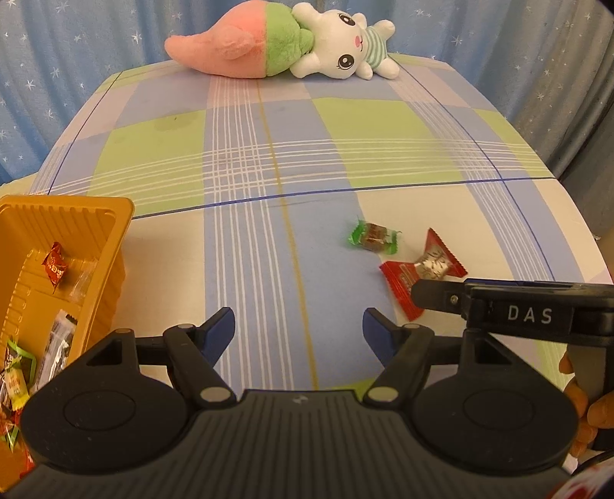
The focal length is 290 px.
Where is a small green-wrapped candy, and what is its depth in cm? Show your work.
Location: (374, 238)
Edge pixels: (352, 231), (397, 244)
Size in the image = √((397 − 352)² + (244 − 231)²) = 47 px
Actual size ≈ 4.0 cm
Depth = focal length × actual size / size in the image = 290 × 4.0 / 47 = 24.7 cm
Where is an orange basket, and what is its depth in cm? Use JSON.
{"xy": [90, 227], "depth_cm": 19.0}
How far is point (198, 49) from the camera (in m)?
0.349
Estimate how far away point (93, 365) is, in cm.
6.5
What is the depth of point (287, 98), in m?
0.365
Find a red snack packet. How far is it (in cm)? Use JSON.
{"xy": [438, 262], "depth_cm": 20.6}
